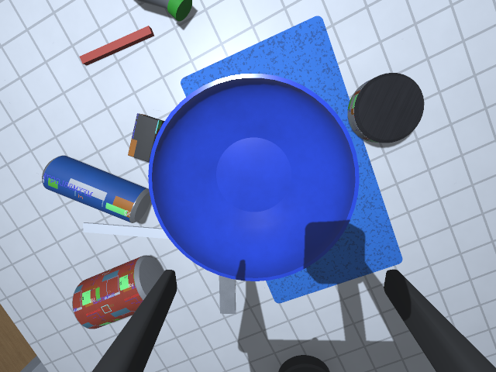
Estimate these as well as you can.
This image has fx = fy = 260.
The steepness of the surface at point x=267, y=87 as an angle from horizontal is 68°.
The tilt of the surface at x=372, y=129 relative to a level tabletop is 0°.
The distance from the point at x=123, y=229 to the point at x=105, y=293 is 9.5 centimetres.
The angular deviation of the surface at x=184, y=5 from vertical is 1°.
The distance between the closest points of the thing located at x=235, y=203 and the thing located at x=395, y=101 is 3.7 centimetres.
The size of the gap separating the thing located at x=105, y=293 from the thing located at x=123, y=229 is 2.7 centimetres.
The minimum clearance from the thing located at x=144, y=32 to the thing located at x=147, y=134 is 8.9 centimetres.
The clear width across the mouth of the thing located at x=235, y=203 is 24.0 centimetres.
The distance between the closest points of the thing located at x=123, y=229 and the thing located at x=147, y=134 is 10.5 centimetres.
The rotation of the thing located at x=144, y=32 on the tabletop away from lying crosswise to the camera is 20°.
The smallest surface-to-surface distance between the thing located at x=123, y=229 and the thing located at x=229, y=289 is 6.2 centimetres.
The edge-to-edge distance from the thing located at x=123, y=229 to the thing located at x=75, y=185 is 2.2 centimetres.
